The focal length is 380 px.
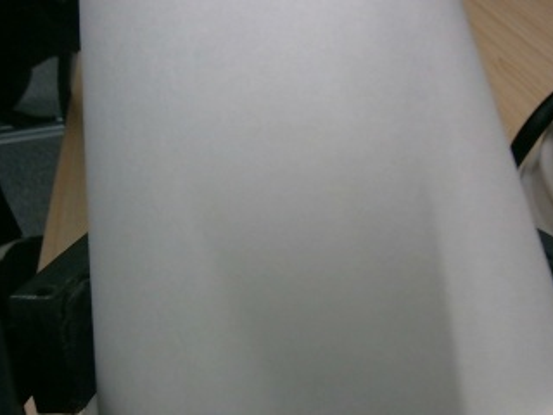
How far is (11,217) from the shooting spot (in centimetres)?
45.8

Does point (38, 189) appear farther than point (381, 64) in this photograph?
Yes

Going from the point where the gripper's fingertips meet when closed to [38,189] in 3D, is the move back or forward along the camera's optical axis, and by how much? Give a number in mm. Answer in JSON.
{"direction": "forward", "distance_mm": 929}

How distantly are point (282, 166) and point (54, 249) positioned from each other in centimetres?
23.6

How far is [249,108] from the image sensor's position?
0.05m

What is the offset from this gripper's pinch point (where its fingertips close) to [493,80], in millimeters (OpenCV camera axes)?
(195, -126, 238)

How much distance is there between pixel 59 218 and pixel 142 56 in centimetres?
23.6

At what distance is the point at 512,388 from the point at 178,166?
5.5cm

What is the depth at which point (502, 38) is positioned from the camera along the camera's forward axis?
39.9cm

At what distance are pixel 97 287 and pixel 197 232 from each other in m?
0.02

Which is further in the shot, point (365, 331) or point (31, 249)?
point (31, 249)

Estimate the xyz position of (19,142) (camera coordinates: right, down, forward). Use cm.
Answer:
(-79.8, -20.2, 115.9)

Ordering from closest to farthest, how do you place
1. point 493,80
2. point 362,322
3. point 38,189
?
point 362,322 < point 493,80 < point 38,189

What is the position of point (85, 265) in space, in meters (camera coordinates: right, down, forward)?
(-0.034, 0.010, 0.066)

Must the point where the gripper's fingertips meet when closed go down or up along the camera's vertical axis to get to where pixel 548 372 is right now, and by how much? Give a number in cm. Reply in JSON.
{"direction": "down", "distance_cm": 1.7}

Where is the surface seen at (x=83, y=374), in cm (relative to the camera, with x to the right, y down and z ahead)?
(-3.2, 2.8, 6.2)

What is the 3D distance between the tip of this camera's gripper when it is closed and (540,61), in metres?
0.39

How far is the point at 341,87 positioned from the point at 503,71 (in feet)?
1.28

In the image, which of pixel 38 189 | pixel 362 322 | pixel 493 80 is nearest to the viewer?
pixel 362 322

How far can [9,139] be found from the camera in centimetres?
115.8

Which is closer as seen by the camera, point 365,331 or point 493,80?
point 365,331

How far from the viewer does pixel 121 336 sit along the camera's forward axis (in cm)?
5.5

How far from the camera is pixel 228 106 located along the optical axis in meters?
0.05

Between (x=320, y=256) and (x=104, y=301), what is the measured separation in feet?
0.11

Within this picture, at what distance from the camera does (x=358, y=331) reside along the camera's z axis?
0.05 meters

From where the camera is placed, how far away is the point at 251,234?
0.05 meters

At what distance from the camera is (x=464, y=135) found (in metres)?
0.06
